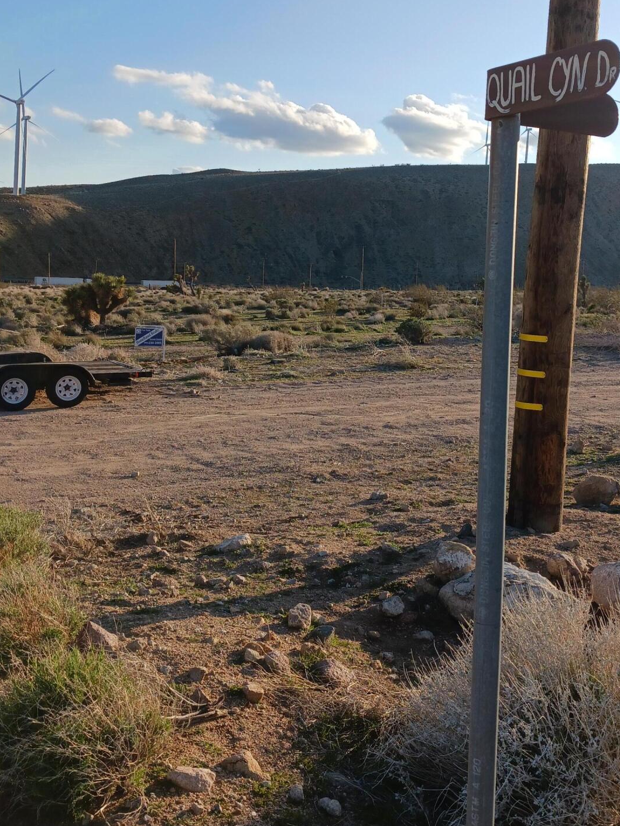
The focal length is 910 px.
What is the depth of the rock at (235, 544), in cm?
495.0
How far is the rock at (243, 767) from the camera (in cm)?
275.2
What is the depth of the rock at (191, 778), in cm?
268.3
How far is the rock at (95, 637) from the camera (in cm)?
367.7
